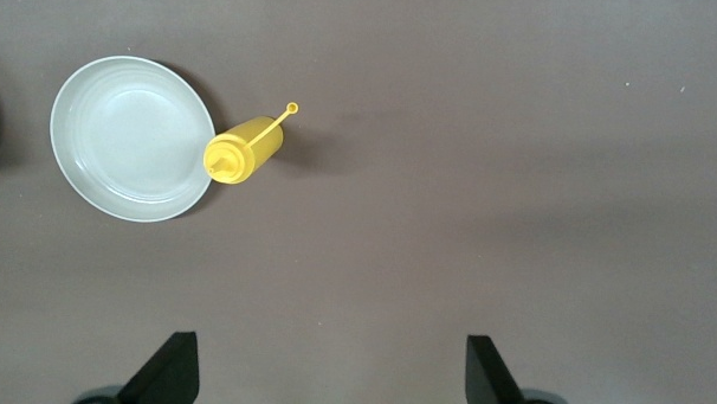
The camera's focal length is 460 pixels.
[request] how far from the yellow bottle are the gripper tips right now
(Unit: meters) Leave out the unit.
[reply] 0.279
